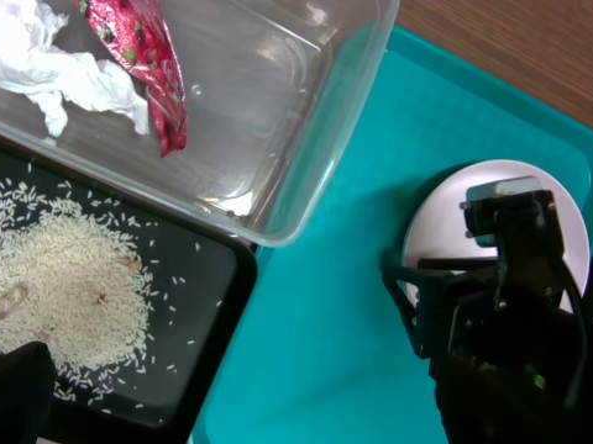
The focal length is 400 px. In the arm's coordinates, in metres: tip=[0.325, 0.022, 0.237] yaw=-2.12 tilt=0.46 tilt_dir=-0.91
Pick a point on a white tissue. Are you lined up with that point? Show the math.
White tissue: at (43, 73)
Spot straight below the gripper: (197, 254)
Offset right in the image ≈ -0.107 m
Offset up in the image ≈ 0.128 m
Image right, in the arm's axes = (cos(yaw), sin(yaw)) = (cos(-2.12), sin(-2.12)) = (-0.522, -0.853)
Image up, in the arm's axes = (-sin(yaw), cos(yaw)) = (0.853, -0.522)
Move = offset right × image right + offset up × image up = -0.107 × (-0.522, -0.853) + 0.128 × (0.853, -0.522) = (0.165, 0.024) m
Target = tip + move = (0.325, 0.022) + (0.165, 0.024) = (0.490, 0.046) m
Length of the move = √(0.165² + 0.024²) = 0.167 m
Lined up (within 0.02 m)? 0.167 ≥ 0.02, so no
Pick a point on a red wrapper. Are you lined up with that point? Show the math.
Red wrapper: at (126, 20)
Spot straight below the gripper: (197, 254)
Offset right in the image ≈ -0.053 m
Offset up in the image ≈ 0.171 m
Image right, in the arm's axes = (cos(yaw), sin(yaw)) = (cos(-2.12), sin(-2.12)) = (-0.522, -0.853)
Image up, in the arm's axes = (-sin(yaw), cos(yaw)) = (0.853, -0.522)
Move = offset right × image right + offset up × image up = -0.053 × (-0.522, -0.853) + 0.171 × (0.853, -0.522) = (0.174, -0.044) m
Target = tip + move = (0.325, 0.022) + (0.174, -0.044) = (0.499, -0.022) m
Length of the move = √(0.174² + (-0.044)²) = 0.179 m
Lined up (within 0.02 m)? 0.179 ≥ 0.02, so no
